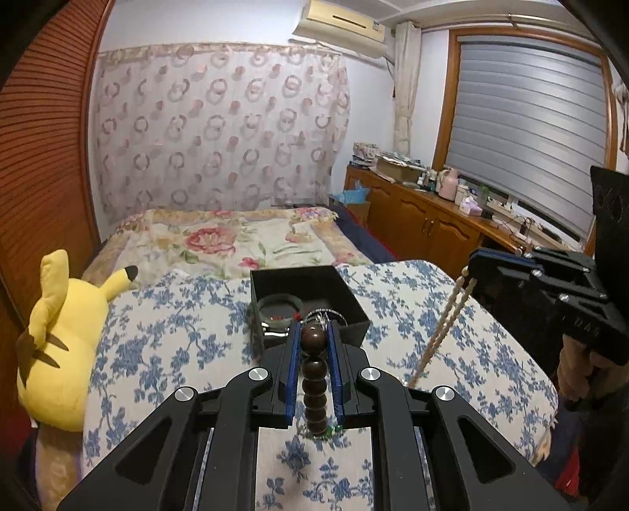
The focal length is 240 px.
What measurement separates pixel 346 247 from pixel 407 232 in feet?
2.440

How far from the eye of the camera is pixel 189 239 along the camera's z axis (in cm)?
107.1

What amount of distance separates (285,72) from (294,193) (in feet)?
3.828

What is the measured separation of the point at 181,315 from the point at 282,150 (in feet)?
6.501

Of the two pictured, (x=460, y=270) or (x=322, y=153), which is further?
(x=322, y=153)

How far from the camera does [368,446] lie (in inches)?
7.72

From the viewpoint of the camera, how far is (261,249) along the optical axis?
1.082m

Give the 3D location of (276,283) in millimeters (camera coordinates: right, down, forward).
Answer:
(-56, 24, 356)

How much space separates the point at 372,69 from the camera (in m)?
1.767

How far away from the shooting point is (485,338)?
34.5cm

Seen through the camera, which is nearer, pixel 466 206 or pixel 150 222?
pixel 150 222

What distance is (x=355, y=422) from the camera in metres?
0.066

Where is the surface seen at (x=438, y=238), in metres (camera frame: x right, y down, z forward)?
(0.815, -0.192, 1.439)

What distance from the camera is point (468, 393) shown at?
0.822 feet

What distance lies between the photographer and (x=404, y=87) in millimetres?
1674

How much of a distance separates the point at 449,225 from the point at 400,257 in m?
0.519

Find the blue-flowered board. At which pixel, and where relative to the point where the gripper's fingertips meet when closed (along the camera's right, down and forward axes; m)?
(177, 333), offset (-0.187, 0.056, 0.153)

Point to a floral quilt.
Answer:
[236,240]

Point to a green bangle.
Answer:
(281, 304)

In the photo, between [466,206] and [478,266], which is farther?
[466,206]

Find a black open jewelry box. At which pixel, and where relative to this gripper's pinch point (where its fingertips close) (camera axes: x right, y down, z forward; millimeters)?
(346, 291), offset (45, -1, 205)

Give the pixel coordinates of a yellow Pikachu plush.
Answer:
(59, 346)

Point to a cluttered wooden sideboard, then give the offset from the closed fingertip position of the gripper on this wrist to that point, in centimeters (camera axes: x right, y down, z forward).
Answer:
(424, 212), offset (76.7, -42.0, 139.7)
